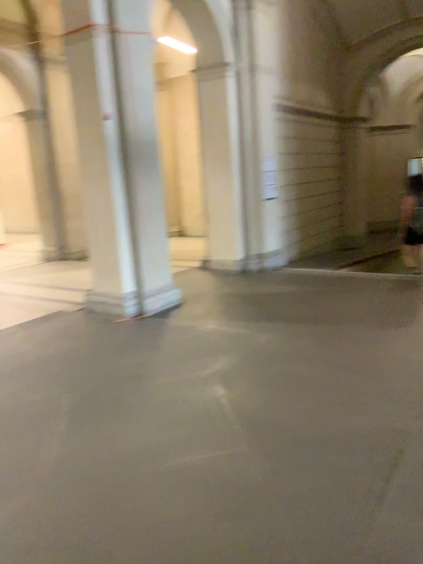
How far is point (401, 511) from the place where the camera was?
2.15 meters

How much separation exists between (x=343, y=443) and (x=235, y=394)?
932mm

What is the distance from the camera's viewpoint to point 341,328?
466 cm

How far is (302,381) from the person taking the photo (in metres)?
3.57

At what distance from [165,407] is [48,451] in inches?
32.2

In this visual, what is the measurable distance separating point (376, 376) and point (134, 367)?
1.98 m

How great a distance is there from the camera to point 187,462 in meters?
2.64

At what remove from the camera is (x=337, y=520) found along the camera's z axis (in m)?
2.13

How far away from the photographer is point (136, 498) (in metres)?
2.37

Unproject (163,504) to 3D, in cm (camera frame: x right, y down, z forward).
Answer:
(-23, 113, 231)

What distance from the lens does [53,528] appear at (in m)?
2.20

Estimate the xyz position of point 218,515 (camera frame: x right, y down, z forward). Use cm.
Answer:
(4, 113, 221)

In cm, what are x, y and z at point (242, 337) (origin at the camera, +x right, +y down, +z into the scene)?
(31, 60, 461)

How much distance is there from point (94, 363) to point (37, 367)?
0.52 m

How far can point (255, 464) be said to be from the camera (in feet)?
8.44

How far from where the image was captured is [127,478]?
2.54 meters
